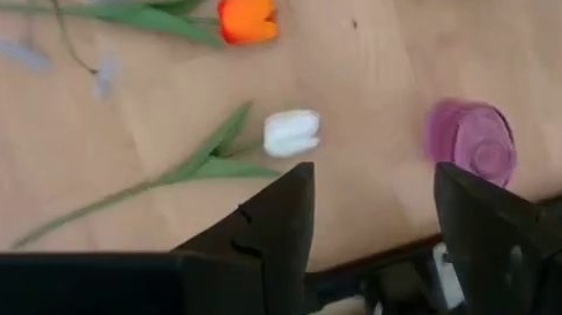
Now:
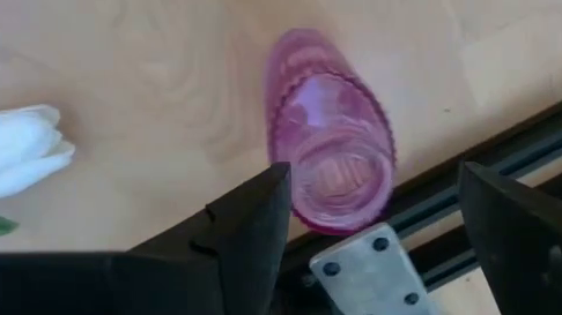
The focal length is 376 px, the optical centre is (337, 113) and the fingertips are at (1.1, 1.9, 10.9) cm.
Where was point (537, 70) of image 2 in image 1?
out of view
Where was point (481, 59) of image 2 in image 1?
[556, 136]
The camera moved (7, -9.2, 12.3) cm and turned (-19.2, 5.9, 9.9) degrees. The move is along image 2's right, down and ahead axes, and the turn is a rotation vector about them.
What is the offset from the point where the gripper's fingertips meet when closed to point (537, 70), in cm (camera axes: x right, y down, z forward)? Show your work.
In image 1: out of view, so can't triangulate
Depth ~ 21.2 cm
Right of the camera = (x - centre x) * depth / focal length = (537 - 337) * 21.2 / 376 = 11.3 cm
Down from the camera = (y - centre y) * depth / focal length = (70 - 113) * 21.2 / 376 = -2.4 cm
From the fingertips = (right, down, depth) - fingertips = (11.3, -2.4, 21.2) - (1.1, 1.9, 10.9) = (10.2, -4.3, 10.3) cm
Between the fingers? no
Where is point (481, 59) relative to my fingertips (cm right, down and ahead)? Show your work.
In image 1: (556, 136)
Lens distortion: small
Without the rotation = (556, 136) rotated by (19.2, -5.9, -9.9) degrees = (506, -26)
Parallax in y = -26 - 59 = -85 px
Pixels from centre = -26 - 113 = -139 px
Depth = (focal length * move down - pixels from centre * move ahead) / parallax = (376 * (-9.2) - (-139) * 12.3) / (-85) = (-3459.2 - (-1709.7)) / (-85) = -1749.5 / (-85) = 20.6 cm
Right of the camera = (x - centre x) * depth / focal length = (481 - 337) * 20.6 / 376 = 7.9 cm
Down from the camera = (y - centre y) * depth / focal length = (59 - 113) * 20.6 / 376 = -3.0 cm
From the fingertips = (right, down, depth) - fingertips = (7.9, -3.0, 20.6) - (1.1, 1.9, 10.9) = (6.8, -4.9, 9.7) cm
Between the fingers? no
